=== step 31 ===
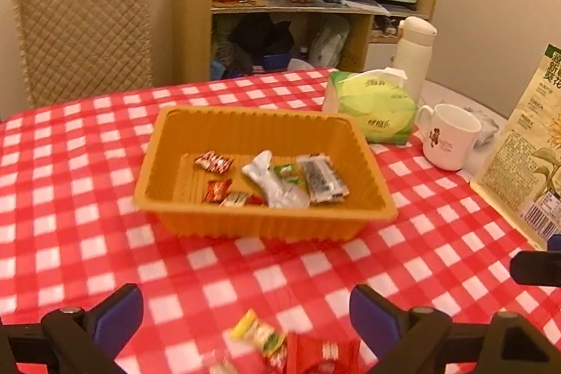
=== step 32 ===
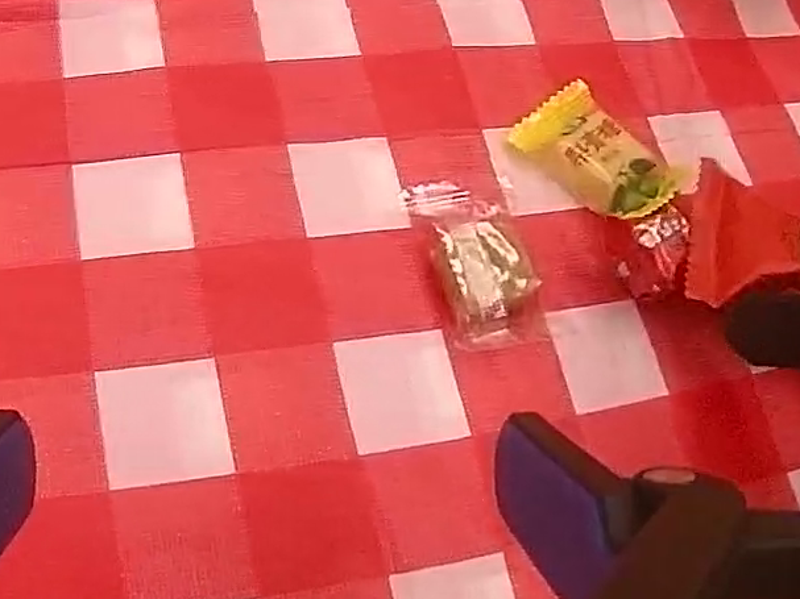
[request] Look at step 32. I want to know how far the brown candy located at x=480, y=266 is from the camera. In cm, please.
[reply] Estimated at 22.9 centimetres.
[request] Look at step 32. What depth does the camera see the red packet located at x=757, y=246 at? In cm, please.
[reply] I'd estimate 22.8 centimetres.
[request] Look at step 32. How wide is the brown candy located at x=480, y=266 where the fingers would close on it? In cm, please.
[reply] 2.2 centimetres or so.
